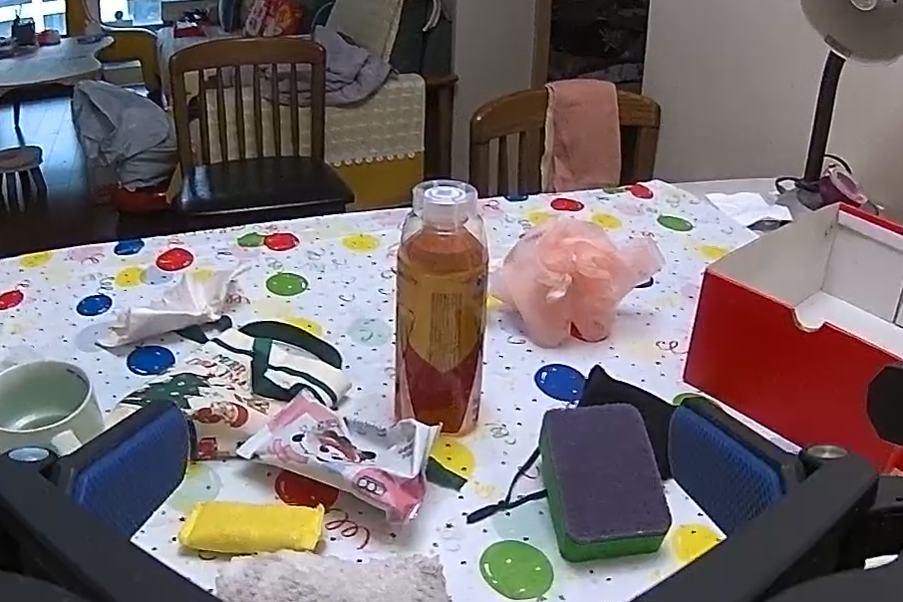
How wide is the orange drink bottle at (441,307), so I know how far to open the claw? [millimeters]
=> Roughly 63 mm
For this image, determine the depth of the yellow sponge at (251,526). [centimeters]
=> Roughly 41.3 cm
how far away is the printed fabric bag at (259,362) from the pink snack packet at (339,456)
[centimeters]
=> Roughly 13.5 cm
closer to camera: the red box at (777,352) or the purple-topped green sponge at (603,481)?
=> The purple-topped green sponge
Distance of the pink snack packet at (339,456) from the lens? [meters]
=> Roughly 0.464 m
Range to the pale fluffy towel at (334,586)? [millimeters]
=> Roughly 366 mm
